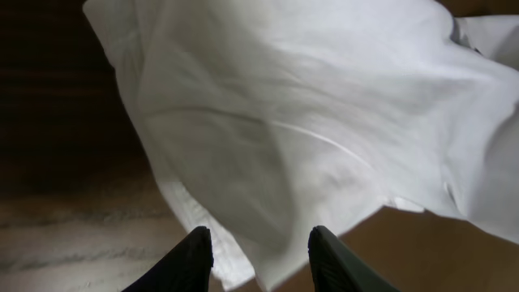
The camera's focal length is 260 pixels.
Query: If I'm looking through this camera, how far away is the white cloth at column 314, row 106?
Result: 15.8 cm
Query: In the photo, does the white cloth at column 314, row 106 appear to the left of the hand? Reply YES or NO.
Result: NO
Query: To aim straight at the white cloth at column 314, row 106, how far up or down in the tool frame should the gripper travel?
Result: up by 2.4 cm
